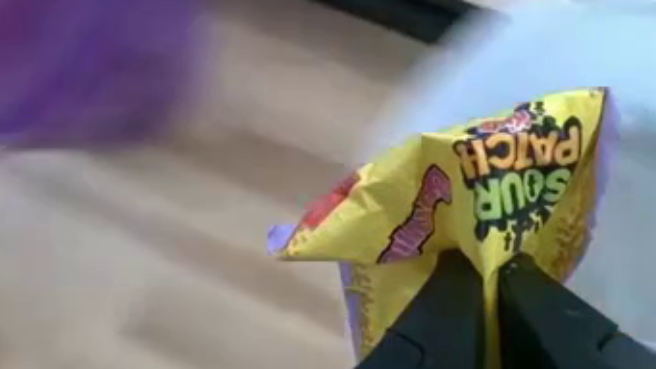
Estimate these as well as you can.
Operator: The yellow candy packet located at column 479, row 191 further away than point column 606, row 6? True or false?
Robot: false
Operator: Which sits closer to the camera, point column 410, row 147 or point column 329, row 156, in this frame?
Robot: point column 410, row 147
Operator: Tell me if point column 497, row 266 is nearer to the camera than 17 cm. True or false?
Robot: true
